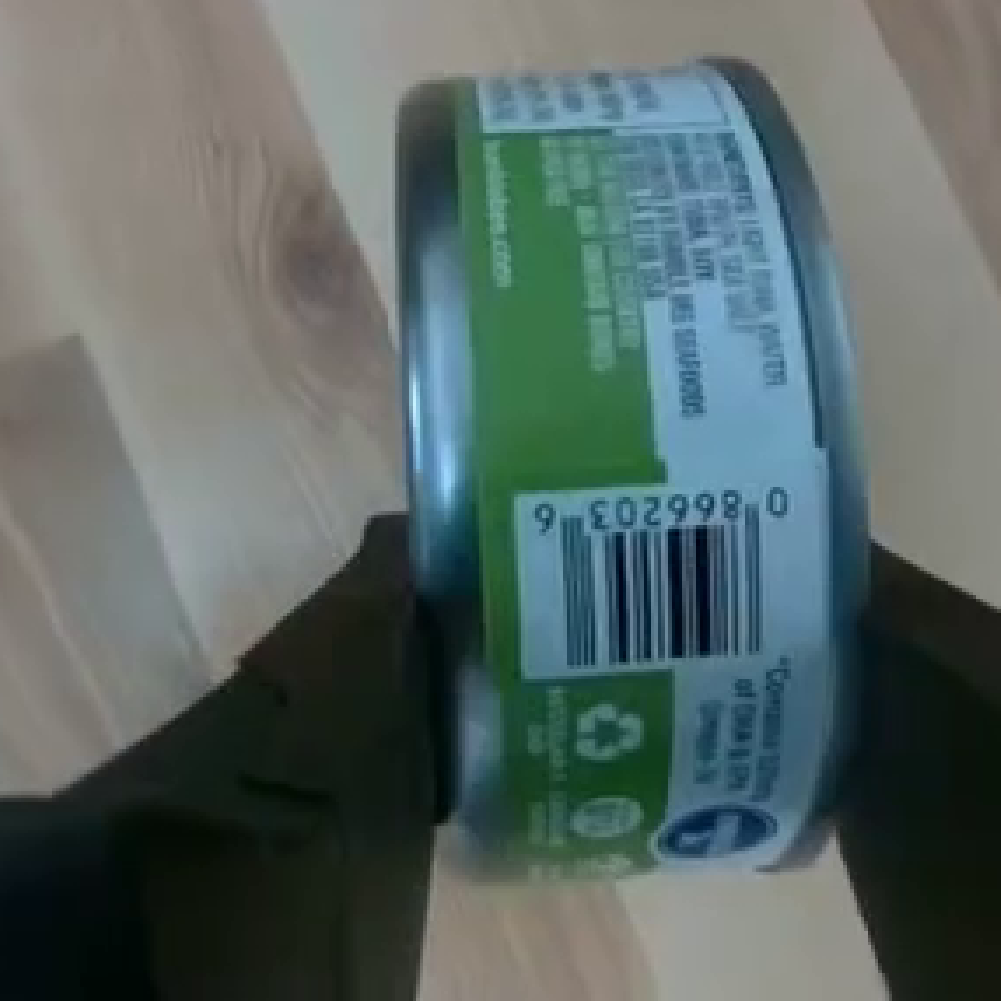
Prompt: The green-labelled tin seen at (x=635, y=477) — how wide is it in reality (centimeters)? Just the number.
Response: 3

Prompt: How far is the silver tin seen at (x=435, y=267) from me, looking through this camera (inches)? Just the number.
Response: 4

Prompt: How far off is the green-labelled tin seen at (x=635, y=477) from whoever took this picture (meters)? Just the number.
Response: 0.08

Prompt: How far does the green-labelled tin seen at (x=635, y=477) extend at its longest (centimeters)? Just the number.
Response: 7

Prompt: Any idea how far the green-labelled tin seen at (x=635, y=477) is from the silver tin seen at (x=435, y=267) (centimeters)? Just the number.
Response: 2

